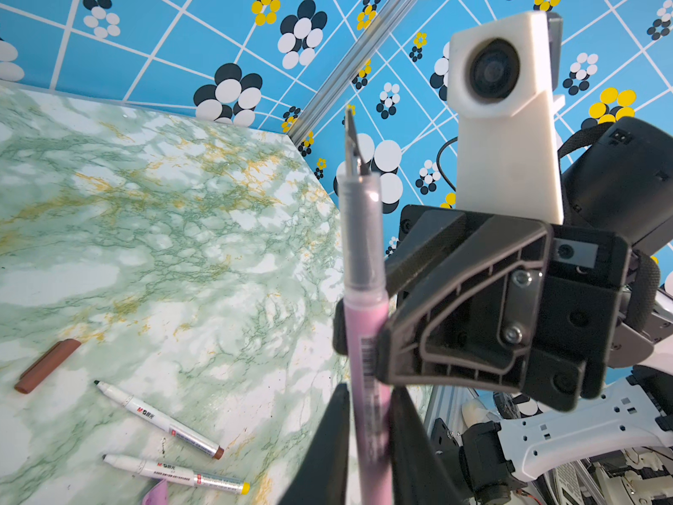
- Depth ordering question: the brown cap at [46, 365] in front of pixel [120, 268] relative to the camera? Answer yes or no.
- yes
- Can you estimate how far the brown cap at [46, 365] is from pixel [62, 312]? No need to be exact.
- Close to 5 centimeters.
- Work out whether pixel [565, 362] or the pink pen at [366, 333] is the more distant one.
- My answer is pixel [565, 362].
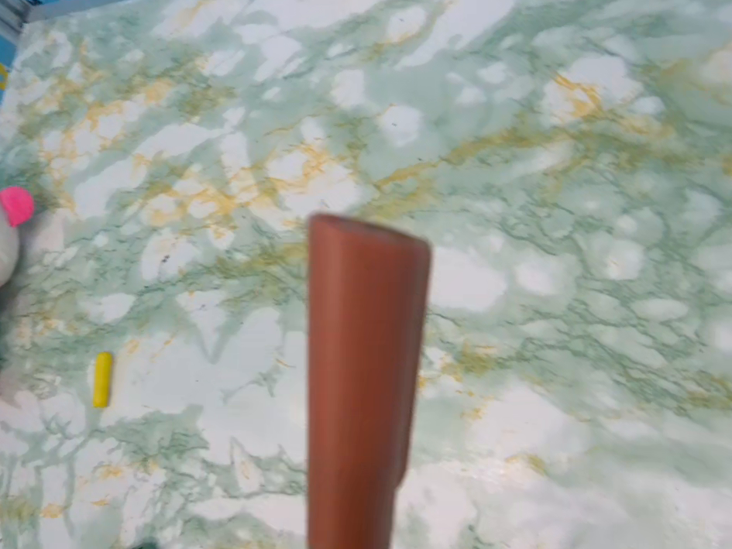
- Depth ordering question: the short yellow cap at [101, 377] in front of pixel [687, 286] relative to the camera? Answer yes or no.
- no
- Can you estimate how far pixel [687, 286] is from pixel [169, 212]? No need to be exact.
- Close to 37 centimeters.
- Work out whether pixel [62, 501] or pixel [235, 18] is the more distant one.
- My answer is pixel [235, 18].
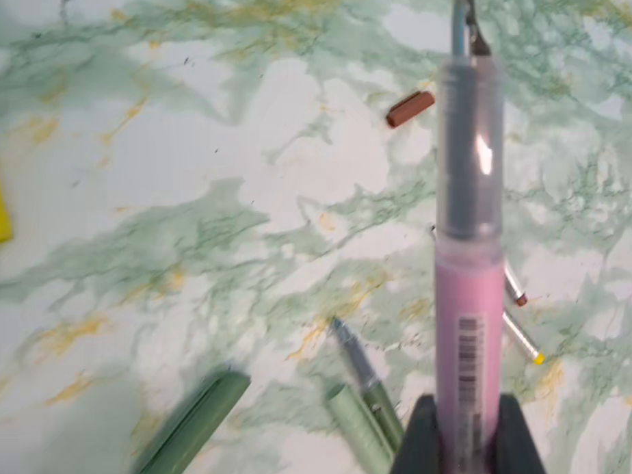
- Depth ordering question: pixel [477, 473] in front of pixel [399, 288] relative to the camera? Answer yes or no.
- yes
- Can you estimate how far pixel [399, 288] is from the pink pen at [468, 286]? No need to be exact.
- Close to 25 centimeters.
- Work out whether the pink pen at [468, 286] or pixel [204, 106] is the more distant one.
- My answer is pixel [204, 106].
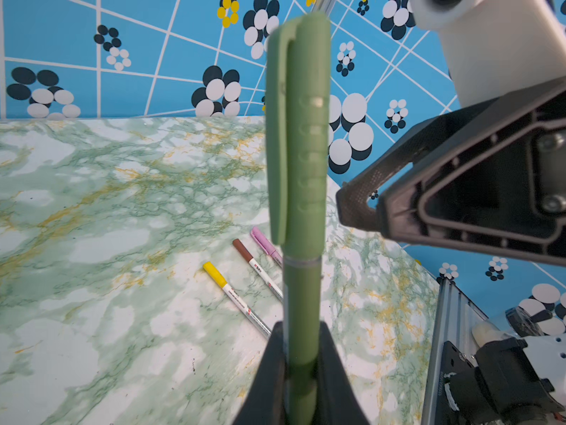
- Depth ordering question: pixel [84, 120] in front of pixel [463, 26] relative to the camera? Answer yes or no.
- no
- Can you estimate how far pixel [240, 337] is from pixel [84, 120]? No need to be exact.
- Close to 43 centimeters.
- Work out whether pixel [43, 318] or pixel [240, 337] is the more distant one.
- My answer is pixel [240, 337].
